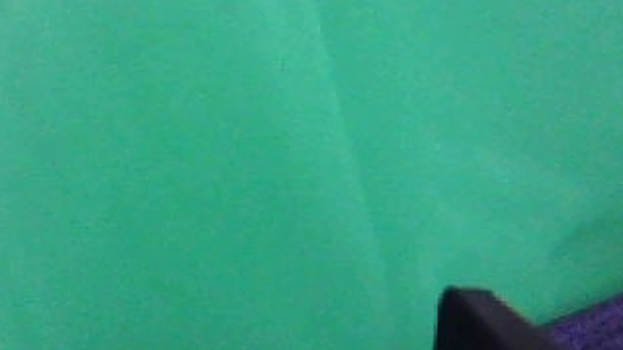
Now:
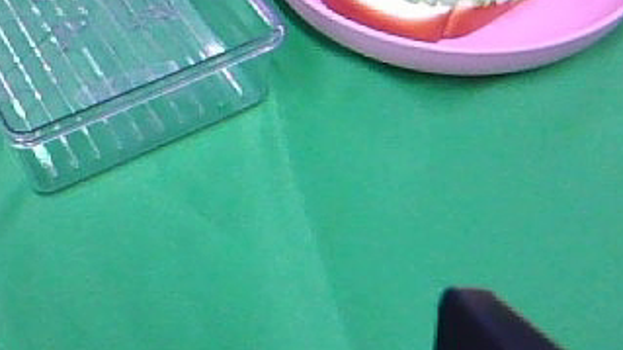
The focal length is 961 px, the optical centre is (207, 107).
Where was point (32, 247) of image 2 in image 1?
[33, 25]
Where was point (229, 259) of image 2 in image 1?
[234, 45]
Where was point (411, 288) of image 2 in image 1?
[415, 81]
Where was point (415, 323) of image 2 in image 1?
[415, 117]
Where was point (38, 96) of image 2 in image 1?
out of view
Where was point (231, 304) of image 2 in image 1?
[234, 92]
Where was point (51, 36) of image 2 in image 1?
out of view
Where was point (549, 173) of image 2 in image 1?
out of view
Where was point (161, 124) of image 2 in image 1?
out of view
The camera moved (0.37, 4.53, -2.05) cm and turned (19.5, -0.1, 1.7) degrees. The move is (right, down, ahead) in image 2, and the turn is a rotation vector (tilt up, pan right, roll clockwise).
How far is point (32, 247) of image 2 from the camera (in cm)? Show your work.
Same point in image 1: (33, 25)
Lens distortion: small
Corrected for the turn = (33, 25) rotated by (-19.5, 0.1, -1.7) degrees = (32, 363)
Shift in y = 363 - 247 = 116 px
Pixels from centre = 363 - 107 = 256 px
Depth = (focal length * move down - pixels from centre * move ahead) / shift = (961 * 4.53 - 256 * (-2.05)) / 116 = (4353.33 - (-524.8)) / 116 = 4878.13 / 116 = 42.1 cm
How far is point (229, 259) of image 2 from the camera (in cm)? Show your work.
Same point in image 1: (234, 45)
Lens distortion: small
Corrected for the turn = (234, 45) rotated by (-19.5, 0.1, -1.7) degrees = (240, 378)
Shift in y = 378 - 259 = 119 px
Pixels from centre = 378 - 107 = 271 px
Depth = (focal length * move down - pixels from centre * move ahead) / shift = (961 * 4.53 - 271 * (-2.05)) / 119 = (4353.33 - (-555.55)) / 119 = 4908.88 / 119 = 41.3 cm
